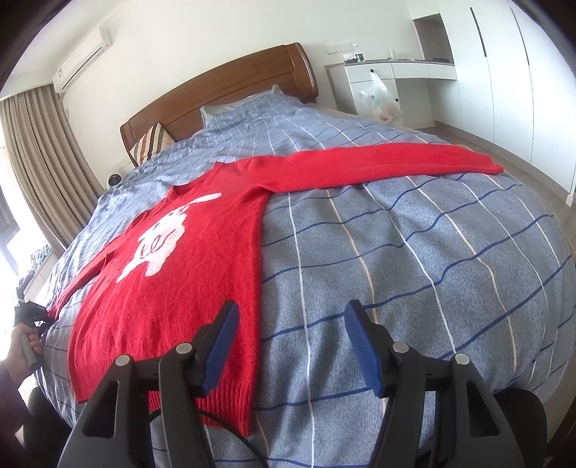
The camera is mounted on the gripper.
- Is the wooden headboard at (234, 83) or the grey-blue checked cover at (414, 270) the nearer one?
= grey-blue checked cover
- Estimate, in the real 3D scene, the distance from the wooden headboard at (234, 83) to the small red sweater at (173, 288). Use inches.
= 73.6
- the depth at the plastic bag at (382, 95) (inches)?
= 49.5
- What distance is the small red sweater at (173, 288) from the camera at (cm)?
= 20.0
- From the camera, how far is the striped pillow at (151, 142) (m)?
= 1.490
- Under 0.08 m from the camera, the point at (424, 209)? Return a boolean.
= false
